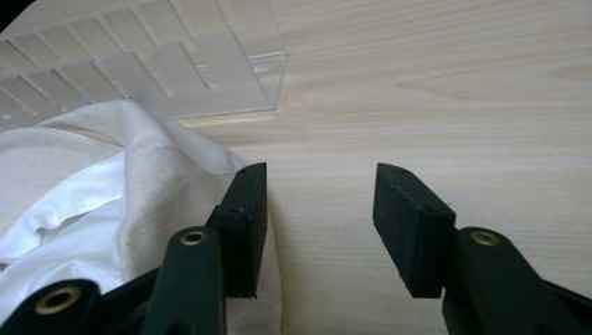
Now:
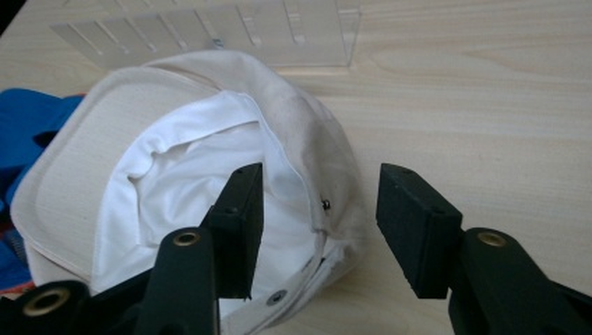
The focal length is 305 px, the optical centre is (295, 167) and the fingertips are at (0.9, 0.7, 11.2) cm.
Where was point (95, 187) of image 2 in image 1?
out of view
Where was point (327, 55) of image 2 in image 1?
[248, 100]
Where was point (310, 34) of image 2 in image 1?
[224, 81]
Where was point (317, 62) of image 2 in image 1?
[240, 109]
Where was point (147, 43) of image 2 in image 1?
[56, 105]
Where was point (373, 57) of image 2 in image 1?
[300, 98]
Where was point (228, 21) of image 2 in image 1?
[135, 77]
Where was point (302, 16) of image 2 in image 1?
[209, 65]
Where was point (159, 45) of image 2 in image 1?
[69, 105]
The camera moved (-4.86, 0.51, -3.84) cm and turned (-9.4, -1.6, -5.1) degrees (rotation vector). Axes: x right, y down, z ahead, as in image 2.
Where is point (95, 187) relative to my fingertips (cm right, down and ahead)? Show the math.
Same point in image 1: out of view, so can't triangulate
Depth: about 23.9 cm
Right of the camera = (x - centre x) * depth / focal length = (95 - 295) * 23.9 / 305 = -15.7 cm
Down from the camera = (y - centre y) * depth / focal length = (187 - 167) * 23.9 / 305 = 1.6 cm
From the fingertips = (right, down, depth) - fingertips = (-15.7, 1.6, 23.9) - (0.9, 0.7, 11.2) = (-16.6, 0.9, 12.7) cm
Between the fingers? no
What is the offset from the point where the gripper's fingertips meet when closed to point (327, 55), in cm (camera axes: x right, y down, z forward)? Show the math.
Same point in image 1: (248, 100)
Lens distortion: small
With the camera's turn undone = (248, 100) rotated by (9.4, 1.6, 5.1) degrees = (263, 42)
Disparity in x = 263 - 327 = -64 px
Pixels from centre = 263 - 295 = -32 px
Depth = (focal length * move right - pixels from centre * move ahead) / disparity = (305 * (-4.86) - (-32) * (-3.84)) / (-64) = (-1482.3 - 122.88) / (-64) = -1605.18 / (-64) = 25.1 cm
Right of the camera = (x - centre x) * depth / focal length = (327 - 295) * 25.1 / 305 = 2.6 cm
Down from the camera = (y - centre y) * depth / focal length = (55 - 167) * 25.1 / 305 = -9.2 cm
From the fingertips = (right, down, depth) - fingertips = (2.6, -9.2, 25.1) - (0.9, 0.7, 11.2) = (1.7, -9.9, 13.9) cm
Between the fingers? no
